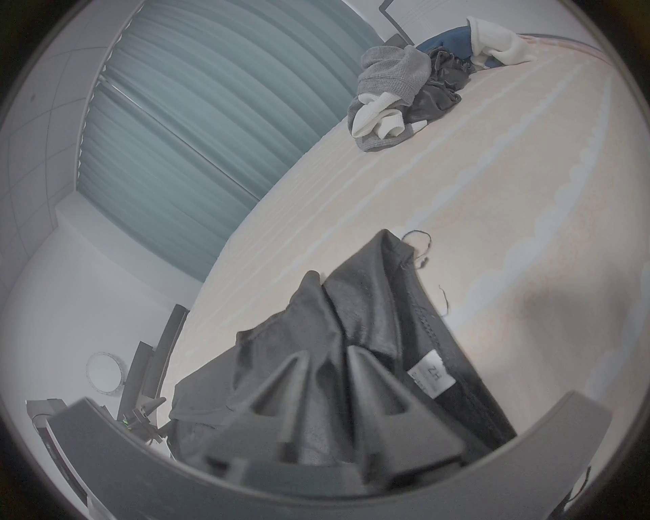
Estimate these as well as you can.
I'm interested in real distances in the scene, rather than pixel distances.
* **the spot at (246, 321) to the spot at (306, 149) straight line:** 142.8cm
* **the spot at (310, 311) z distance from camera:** 14.5cm
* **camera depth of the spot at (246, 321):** 24.5cm
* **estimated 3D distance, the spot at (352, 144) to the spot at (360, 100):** 15.1cm
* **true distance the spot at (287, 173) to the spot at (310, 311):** 101.7cm
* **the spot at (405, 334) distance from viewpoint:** 9.3cm
